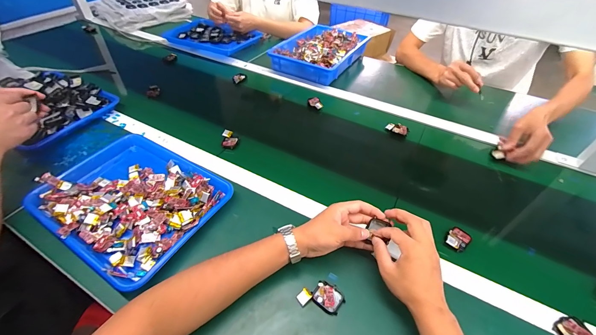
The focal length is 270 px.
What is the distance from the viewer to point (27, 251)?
56.8cm

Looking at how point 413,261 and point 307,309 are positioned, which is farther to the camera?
point 307,309

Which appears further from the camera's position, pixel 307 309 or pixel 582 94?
pixel 582 94

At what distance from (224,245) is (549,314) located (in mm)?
533

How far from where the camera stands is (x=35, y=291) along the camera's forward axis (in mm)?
577

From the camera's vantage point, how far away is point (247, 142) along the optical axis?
0.70 meters

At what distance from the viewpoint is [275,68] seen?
36.45 inches

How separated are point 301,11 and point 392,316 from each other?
1.13 m

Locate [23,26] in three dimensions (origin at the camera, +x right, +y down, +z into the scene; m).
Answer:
(-1.329, -0.684, 1.330)

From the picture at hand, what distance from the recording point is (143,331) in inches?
12.90

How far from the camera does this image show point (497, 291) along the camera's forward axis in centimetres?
47.7

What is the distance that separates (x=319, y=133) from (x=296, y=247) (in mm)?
492

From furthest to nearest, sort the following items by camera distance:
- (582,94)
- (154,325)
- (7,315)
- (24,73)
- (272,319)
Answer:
1. (24,73)
2. (582,94)
3. (7,315)
4. (272,319)
5. (154,325)

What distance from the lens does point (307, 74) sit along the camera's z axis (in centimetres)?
86.5

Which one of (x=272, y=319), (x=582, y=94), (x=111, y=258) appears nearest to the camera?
(x=272, y=319)

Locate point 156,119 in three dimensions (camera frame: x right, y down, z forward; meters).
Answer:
(-0.452, -0.155, 0.879)

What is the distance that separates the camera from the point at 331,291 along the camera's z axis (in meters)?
0.43

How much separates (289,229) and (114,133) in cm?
54.0

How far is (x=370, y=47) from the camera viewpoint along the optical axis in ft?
7.10

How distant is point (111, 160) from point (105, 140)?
3.48 inches

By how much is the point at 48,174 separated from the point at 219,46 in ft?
2.26

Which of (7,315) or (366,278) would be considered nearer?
(366,278)

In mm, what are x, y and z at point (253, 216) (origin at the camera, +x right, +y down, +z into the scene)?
(-89, 99, 556)
